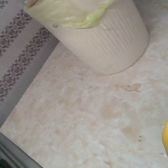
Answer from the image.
Question: Along the approach vector, what's the offset from the TCP to the pale yellow bag at (77, 5)?
[A] 226 cm [B] 36 cm [C] 122 cm [D] 66 cm
Answer: B

Question: So is the pale yellow bag at (77, 5) left of the fingers, or right of them?
[A] right [B] left
Answer: A

